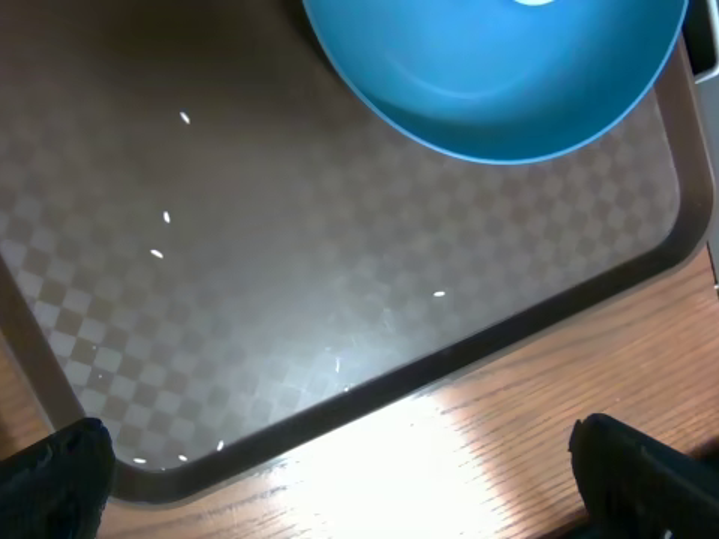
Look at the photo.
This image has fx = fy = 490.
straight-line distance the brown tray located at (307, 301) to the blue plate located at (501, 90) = 165 mm
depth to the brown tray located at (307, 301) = 276 mm
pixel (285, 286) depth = 272 mm
